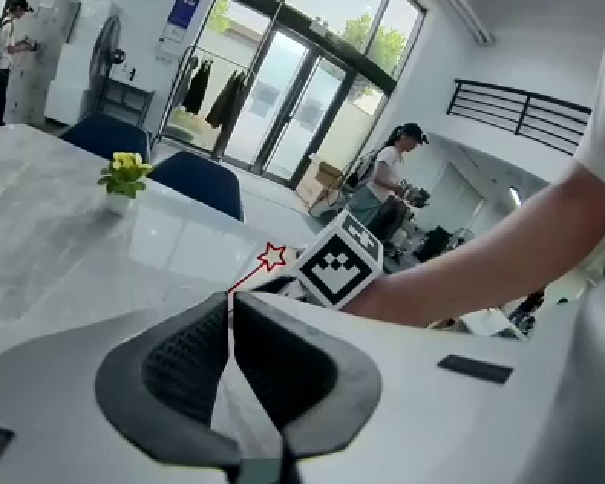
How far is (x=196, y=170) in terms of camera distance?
88.3 centimetres

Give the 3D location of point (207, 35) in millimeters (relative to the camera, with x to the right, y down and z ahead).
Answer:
(-1322, -3234, 2490)

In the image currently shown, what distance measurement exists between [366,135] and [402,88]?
127.9 centimetres

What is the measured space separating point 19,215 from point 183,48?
11.858 feet

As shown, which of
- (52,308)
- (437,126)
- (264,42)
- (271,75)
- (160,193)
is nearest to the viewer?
(52,308)

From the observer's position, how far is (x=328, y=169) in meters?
4.416

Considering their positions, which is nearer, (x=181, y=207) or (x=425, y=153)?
(x=181, y=207)

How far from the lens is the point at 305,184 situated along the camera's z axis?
4.647m

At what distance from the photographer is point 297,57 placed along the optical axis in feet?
11.059

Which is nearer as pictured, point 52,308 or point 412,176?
point 52,308

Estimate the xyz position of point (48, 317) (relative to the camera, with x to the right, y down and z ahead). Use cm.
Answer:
(-35.9, 14.8, 22.2)

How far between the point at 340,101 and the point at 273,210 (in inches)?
105.32

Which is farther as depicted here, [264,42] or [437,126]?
[437,126]

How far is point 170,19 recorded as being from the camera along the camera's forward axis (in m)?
1.931

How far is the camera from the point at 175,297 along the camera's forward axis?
424 mm

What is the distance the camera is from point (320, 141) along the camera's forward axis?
14.972 feet

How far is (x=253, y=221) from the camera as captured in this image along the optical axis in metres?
3.055

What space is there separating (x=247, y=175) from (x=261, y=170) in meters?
0.387

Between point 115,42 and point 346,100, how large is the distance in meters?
4.227

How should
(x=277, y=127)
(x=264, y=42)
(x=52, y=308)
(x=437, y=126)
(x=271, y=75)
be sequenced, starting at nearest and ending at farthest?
1. (x=52, y=308)
2. (x=264, y=42)
3. (x=271, y=75)
4. (x=277, y=127)
5. (x=437, y=126)

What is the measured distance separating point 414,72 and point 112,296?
5891 millimetres

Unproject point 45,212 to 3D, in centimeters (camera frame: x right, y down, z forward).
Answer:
(-55.3, -2.6, 30.9)

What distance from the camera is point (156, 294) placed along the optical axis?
0.399 metres
